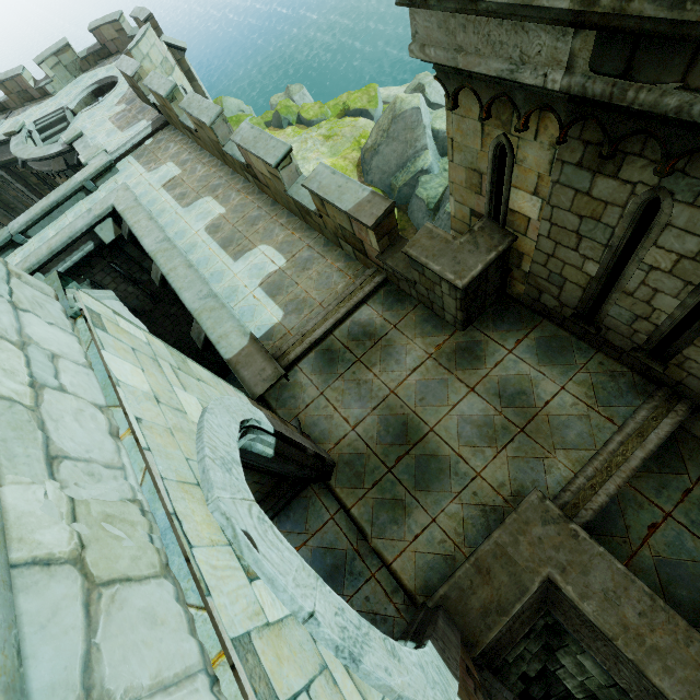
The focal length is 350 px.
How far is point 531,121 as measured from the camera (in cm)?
407

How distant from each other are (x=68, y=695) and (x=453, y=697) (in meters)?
2.69

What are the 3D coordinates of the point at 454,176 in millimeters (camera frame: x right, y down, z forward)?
(1699, -2819, 5691)

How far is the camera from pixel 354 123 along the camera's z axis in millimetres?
27500

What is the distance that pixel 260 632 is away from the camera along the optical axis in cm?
146

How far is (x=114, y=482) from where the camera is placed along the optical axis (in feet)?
5.00

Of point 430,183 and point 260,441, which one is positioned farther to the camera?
point 430,183

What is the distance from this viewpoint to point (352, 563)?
546 centimetres

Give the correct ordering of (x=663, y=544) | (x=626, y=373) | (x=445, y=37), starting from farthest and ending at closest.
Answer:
1. (x=626, y=373)
2. (x=663, y=544)
3. (x=445, y=37)

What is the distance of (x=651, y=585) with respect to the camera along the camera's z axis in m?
4.47

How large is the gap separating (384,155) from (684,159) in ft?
75.5

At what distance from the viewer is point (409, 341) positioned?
6930mm

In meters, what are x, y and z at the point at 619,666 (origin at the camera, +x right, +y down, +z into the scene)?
(3.36, 3.94, 4.36)

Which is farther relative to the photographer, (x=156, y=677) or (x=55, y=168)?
(x=55, y=168)

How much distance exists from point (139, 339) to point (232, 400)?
1064mm

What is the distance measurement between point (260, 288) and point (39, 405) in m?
7.91

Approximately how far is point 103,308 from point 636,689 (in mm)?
7161

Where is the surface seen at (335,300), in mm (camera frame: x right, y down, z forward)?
(-328, -1106, 7777)

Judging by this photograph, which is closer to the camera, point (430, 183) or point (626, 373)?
point (626, 373)

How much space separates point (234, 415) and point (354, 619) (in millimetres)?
1909

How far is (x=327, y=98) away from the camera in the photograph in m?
56.9

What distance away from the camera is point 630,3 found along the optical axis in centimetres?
248

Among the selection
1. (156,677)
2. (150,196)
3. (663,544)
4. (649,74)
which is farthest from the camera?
(150,196)
